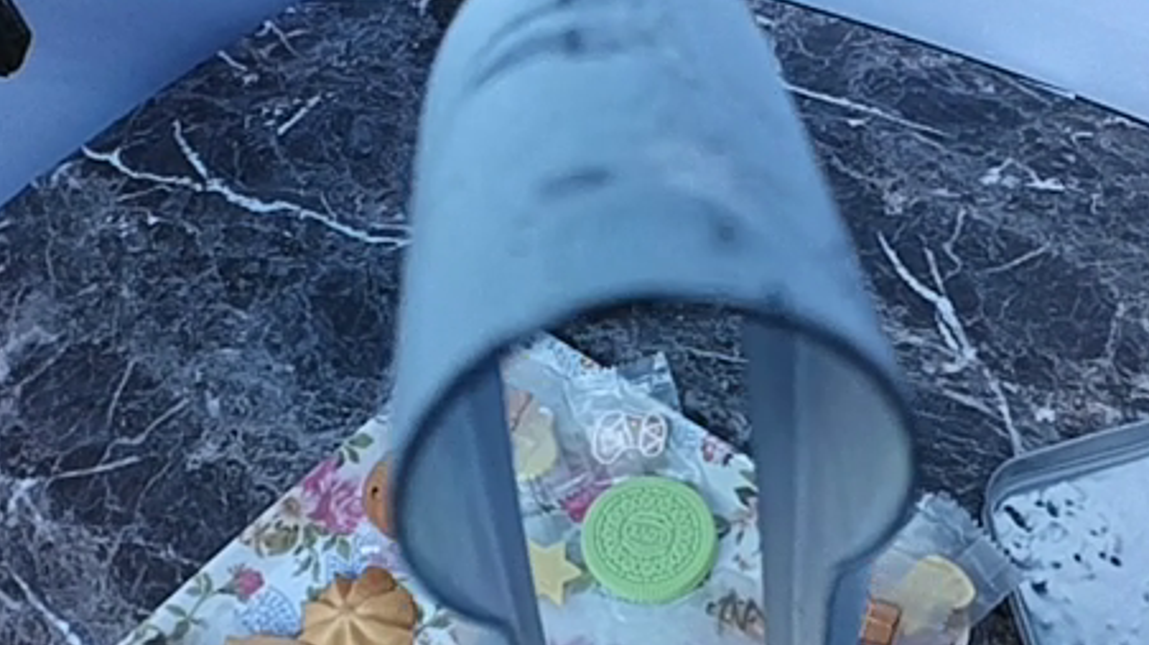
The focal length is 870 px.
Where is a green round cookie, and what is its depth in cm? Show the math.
Location: (650, 526)
Opposite edges: (582, 540), (714, 540)
Apparent size = 714 − 582 = 132 px
True size ≈ 4.3 cm
Depth = focal length × true size / apparent size = 870 × 4.3 / 132 = 28.3 cm
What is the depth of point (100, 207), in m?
0.431
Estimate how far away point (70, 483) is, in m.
0.301
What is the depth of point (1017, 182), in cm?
40.7
